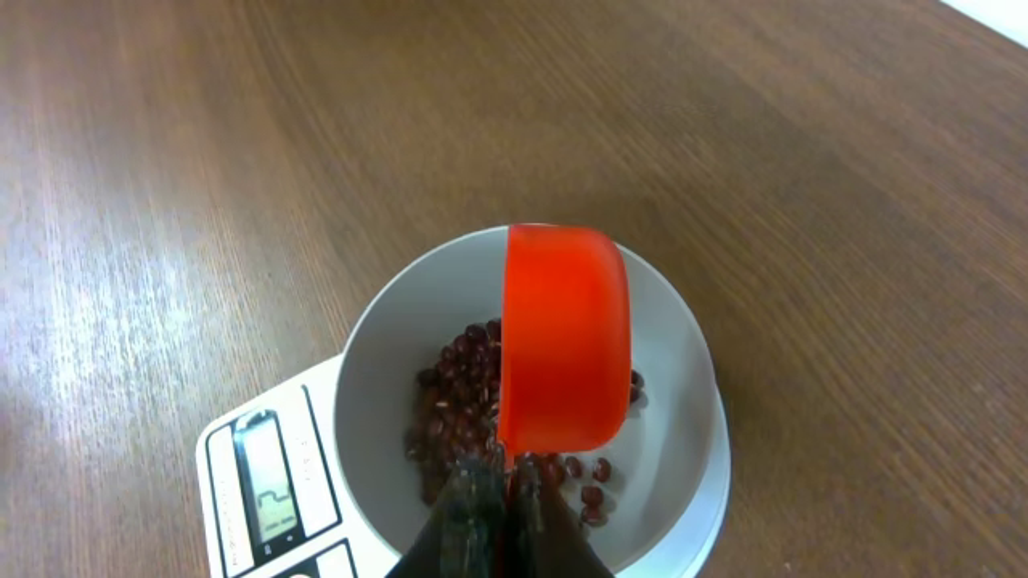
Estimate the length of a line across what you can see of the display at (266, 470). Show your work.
True size ~ 5.0 cm
Opposite edges: (257, 425), (280, 533)
Size in pixels = sqrt((280 - 257)**2 + (533 - 425)**2) = 110 px
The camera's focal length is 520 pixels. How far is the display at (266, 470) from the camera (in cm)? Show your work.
Distance from the camera = focal length * true size / size in pixels = 520 * 5.0 / 110 = 23.6 cm
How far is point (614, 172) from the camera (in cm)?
31.3
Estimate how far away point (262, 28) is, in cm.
43.9
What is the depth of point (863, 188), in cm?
28.5
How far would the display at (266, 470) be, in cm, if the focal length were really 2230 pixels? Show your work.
Distance from the camera = focal length * true size / size in pixels = 2230 * 5.0 / 110 = 101.4 cm
